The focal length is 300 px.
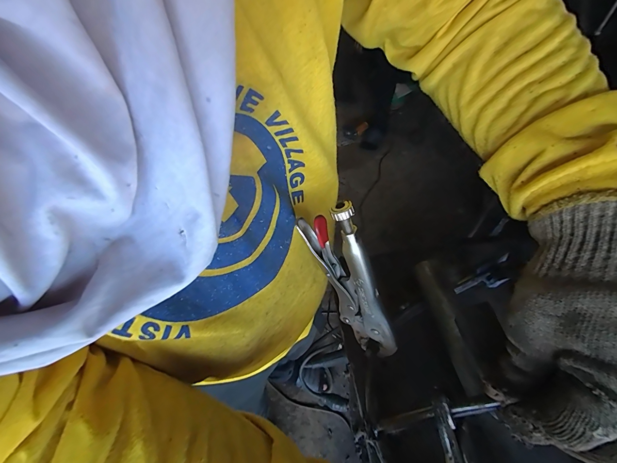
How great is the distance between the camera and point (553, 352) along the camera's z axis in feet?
0.558

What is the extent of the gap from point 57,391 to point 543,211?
0.307 m

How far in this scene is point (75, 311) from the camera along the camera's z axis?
131 millimetres

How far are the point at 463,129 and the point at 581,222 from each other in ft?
0.359

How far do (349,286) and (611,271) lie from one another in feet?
0.520

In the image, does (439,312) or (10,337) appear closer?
(10,337)

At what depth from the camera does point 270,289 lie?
23.2cm

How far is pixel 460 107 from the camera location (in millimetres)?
226

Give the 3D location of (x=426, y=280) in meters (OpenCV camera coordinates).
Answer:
(0.130, 0.054, 0.329)

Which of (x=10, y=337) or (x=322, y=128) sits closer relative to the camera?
(x=10, y=337)

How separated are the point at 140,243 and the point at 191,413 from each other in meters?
0.124

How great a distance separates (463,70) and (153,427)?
318mm

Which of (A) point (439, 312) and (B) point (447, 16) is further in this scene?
(A) point (439, 312)

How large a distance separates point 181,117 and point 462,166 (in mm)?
1694

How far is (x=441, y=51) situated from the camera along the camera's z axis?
8.81 inches

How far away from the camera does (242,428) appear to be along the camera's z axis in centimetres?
21.0

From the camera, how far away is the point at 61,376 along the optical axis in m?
0.179

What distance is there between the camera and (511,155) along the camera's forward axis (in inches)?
7.68

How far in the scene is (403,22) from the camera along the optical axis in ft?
0.708

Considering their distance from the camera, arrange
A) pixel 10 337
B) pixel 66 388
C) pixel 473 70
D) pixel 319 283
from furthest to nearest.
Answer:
pixel 319 283, pixel 473 70, pixel 66 388, pixel 10 337

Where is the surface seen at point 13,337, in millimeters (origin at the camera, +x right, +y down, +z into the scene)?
(-115, 41, 116)

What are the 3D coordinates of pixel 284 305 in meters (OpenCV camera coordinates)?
(-0.020, 0.063, 0.253)

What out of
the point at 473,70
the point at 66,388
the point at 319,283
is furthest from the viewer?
the point at 319,283
